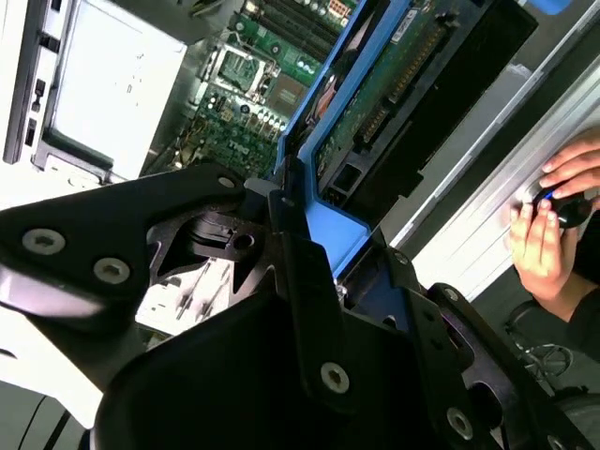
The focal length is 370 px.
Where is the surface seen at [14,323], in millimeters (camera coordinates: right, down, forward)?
(-50, 18, 65)

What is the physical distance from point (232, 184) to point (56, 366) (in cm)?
6.3

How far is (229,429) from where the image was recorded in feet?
0.188

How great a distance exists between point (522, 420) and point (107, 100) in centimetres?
32.5

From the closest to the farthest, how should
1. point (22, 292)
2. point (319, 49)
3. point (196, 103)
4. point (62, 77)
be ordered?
point (22, 292) < point (62, 77) < point (319, 49) < point (196, 103)

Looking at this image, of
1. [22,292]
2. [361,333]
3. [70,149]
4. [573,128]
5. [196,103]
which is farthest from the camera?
[573,128]

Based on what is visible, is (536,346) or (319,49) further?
(536,346)

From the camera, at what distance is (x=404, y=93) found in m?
0.119

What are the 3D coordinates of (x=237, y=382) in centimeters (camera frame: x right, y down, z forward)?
(-1.1, 2.8, 6.4)

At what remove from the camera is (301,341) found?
0.070 m

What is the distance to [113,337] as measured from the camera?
0.068 meters

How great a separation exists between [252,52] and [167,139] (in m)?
0.132

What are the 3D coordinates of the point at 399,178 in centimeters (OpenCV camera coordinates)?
(3.6, -1.6, 13.2)

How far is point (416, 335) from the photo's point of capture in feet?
0.292

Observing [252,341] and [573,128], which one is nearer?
[252,341]

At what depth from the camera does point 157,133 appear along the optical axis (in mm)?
316

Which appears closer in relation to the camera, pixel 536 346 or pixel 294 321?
pixel 294 321

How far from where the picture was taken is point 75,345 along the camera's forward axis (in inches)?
2.53

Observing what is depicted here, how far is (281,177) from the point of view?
0.145m

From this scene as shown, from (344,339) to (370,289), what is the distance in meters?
0.053

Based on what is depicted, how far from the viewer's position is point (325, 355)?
0.069 m

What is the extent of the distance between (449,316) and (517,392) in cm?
2.8
